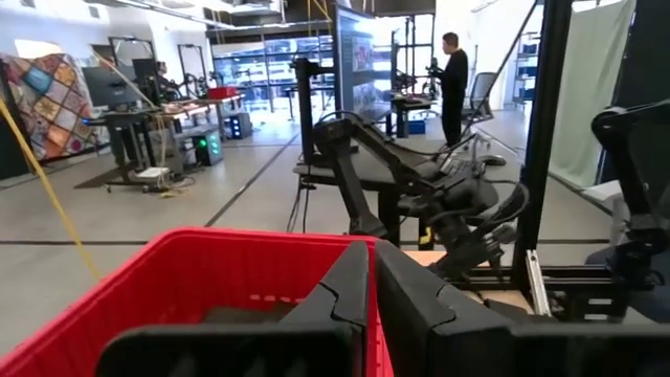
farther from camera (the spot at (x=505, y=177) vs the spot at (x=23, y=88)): spot at (x=23, y=88)
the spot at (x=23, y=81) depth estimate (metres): 5.45
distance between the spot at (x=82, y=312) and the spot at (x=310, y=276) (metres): 0.37
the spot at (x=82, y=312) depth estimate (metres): 0.45
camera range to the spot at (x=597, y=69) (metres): 3.50
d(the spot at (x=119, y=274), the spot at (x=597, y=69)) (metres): 4.49
